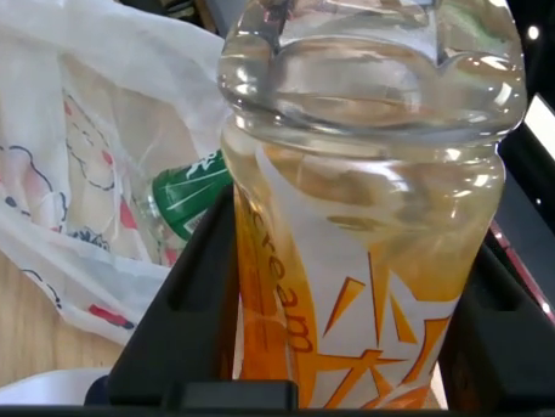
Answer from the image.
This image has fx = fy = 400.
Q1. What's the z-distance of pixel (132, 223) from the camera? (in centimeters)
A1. 32.4 cm

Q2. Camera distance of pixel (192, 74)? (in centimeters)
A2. 41.4 cm

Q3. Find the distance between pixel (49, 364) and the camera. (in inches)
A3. 7.8 in

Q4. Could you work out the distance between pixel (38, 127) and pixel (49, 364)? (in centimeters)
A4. 15.2 cm

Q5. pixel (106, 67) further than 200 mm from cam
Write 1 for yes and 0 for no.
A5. 1

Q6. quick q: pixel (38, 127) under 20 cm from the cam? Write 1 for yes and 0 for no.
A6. 0

